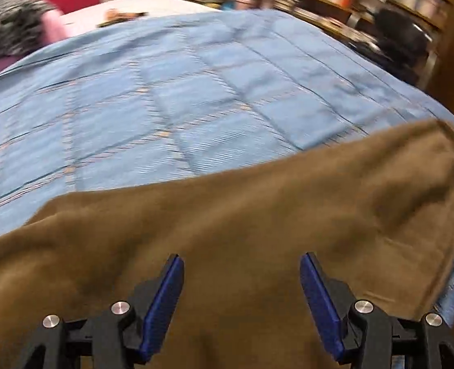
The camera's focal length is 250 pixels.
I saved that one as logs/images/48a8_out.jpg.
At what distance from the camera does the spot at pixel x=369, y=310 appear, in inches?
Looks like 2.6 in.
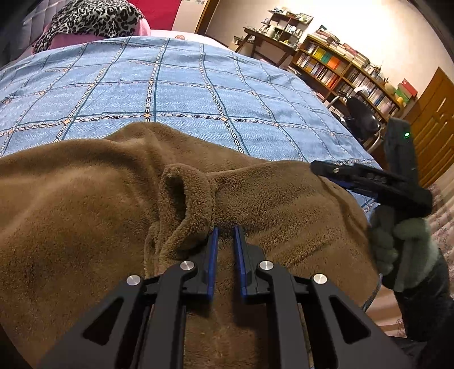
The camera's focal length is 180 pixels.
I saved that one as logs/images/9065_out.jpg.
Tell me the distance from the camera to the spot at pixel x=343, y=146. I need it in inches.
The camera is 18.2 in from the spot at pixel x=343, y=146.
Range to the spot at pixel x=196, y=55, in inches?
I'd say 16.9 in.
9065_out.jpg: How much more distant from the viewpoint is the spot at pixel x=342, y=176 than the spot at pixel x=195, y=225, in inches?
Something like 3.0 in.
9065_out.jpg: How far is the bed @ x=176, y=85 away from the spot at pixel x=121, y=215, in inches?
The distance is about 12.1 in.
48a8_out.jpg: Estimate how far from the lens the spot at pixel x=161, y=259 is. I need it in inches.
Approximately 6.9 in.
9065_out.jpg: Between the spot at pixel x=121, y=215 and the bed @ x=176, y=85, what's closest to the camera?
I'd say the spot at pixel x=121, y=215.
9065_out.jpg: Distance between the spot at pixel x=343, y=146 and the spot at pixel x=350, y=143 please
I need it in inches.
Around 3.9 in.
